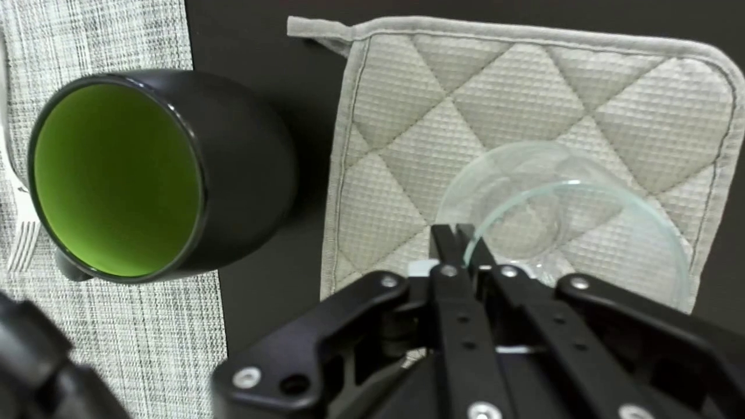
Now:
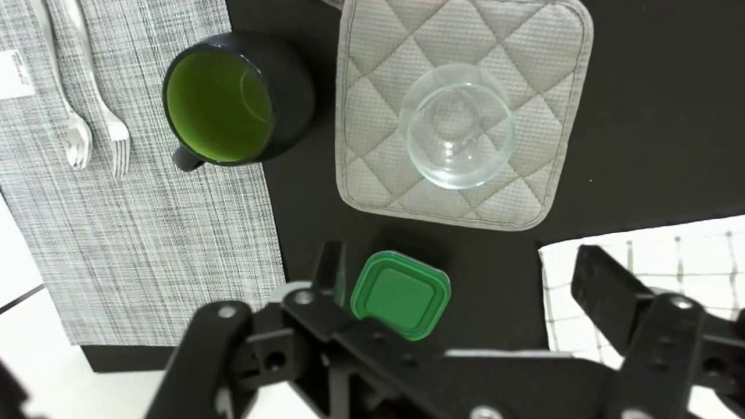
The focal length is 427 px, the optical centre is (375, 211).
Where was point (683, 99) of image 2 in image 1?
out of view
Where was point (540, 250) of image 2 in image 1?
out of view
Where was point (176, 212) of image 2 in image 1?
[91, 327]
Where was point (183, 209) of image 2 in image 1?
[101, 324]
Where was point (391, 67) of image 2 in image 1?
[416, 141]
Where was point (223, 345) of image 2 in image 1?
on the gripper
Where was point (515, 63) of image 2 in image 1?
[615, 145]
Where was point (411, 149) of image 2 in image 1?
hidden
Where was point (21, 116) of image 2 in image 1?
out of view
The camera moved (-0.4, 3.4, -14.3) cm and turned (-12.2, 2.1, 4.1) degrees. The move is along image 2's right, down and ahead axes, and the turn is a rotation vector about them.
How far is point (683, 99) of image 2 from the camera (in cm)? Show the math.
Same point in image 1: out of view, so can't triangulate
Depth by eye ≈ 35.1 cm
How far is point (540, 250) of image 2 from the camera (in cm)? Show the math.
Same point in image 1: out of view, so can't triangulate
Depth by eye ≈ 42.2 cm
